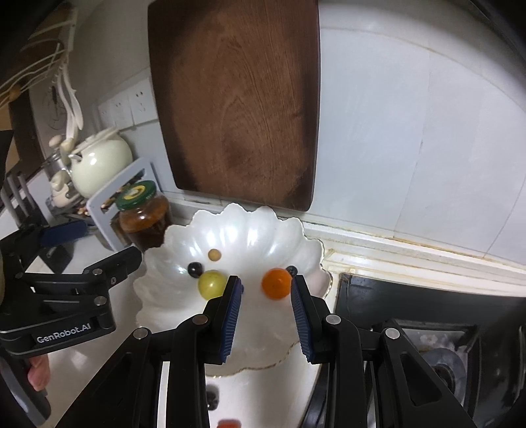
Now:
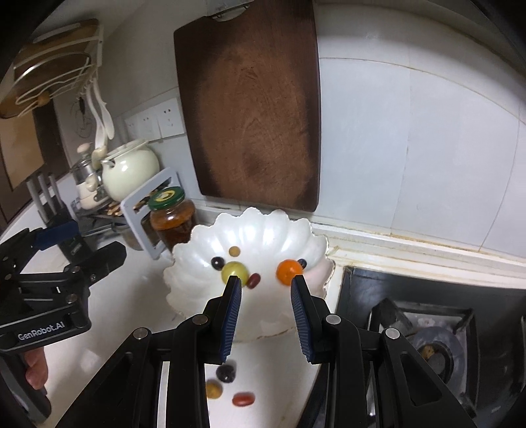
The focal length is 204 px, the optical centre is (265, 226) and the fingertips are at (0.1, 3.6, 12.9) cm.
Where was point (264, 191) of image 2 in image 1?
[248, 185]
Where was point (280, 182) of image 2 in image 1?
[267, 176]
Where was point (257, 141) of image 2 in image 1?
[239, 125]
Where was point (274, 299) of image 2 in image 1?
[261, 316]
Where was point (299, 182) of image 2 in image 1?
[290, 176]
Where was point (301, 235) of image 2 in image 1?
[291, 237]
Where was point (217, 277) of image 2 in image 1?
[194, 286]
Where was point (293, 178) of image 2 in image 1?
[283, 170]
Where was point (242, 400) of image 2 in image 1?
[228, 427]
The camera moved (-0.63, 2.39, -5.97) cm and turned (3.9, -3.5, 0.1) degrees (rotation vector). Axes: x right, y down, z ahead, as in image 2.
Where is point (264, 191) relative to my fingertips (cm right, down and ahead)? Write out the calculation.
Same point in image 1: (248, 185)
Lens distortion: small
With the camera's turn undone = (248, 185) rotated by (-3.9, 3.5, -0.1) degrees = (261, 199)
Disparity in y = 199 - 191 = 8 px, too small to triangulate
Depth ~ 37.7 cm
Right of the camera ~ -0.3 cm
Down from the camera ~ -6.6 cm
Offset = (right, down, depth) - fingertips = (-0.3, -6.6, 37.7) - (0.1, 3.6, 12.9) = (-0.4, -10.2, 24.8) cm
Is that point where the fingertips would close? no
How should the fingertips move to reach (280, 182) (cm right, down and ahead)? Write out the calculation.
Same point in image 1: (267, 176)
Lens distortion: small
With the camera's turn undone = (267, 176) rotated by (-3.9, 3.5, -0.1) degrees = (279, 190)
Disparity in y = 190 - 182 = 8 px, too small to triangulate
Depth ~ 35.2 cm
Right of the camera = (x - centre x) * depth / focal length = (280 - 265) * 35.2 / 204 = 2.6 cm
Down from the camera = (y - centre y) * depth / focal length = (182 - 226) * 35.2 / 204 = -7.6 cm
Offset = (right, down, depth) - fingertips = (2.6, -7.6, 35.2) - (0.1, 3.6, 12.9) = (2.5, -11.2, 22.3) cm
Is that point where the fingertips would close? no
